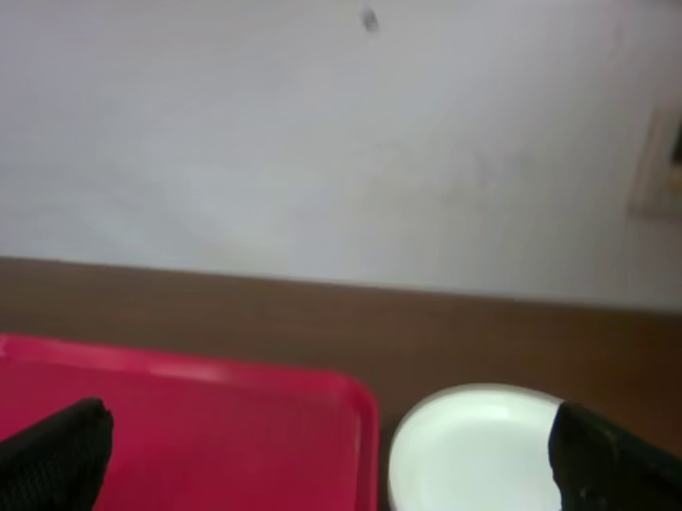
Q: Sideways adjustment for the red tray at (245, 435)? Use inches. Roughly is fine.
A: 3 in to the left
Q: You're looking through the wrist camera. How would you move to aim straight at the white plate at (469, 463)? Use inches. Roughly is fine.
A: 4 in to the right and 9 in down
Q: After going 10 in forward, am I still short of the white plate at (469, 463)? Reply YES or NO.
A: NO
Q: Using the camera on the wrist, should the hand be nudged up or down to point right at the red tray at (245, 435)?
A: down
